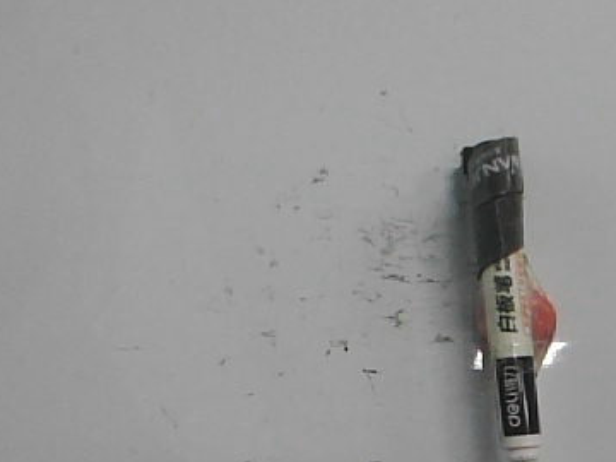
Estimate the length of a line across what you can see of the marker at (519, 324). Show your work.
Actual size ≈ 11.2 cm
Endpoints: (493, 141), (538, 451)
Apparent size = √((538 − 493)² + (451 − 141)²) = 313 px
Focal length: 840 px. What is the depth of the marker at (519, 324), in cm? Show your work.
Depth = focal length × actual size / apparent size = 840 × 11.2 / 313 = 30.1 cm
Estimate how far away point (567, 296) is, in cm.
32.4
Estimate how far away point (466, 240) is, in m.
0.33
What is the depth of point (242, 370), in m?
0.33
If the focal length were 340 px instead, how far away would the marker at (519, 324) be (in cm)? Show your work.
Depth = focal length × actual size / apparent size = 340 × 11.2 / 313 = 12.2 cm
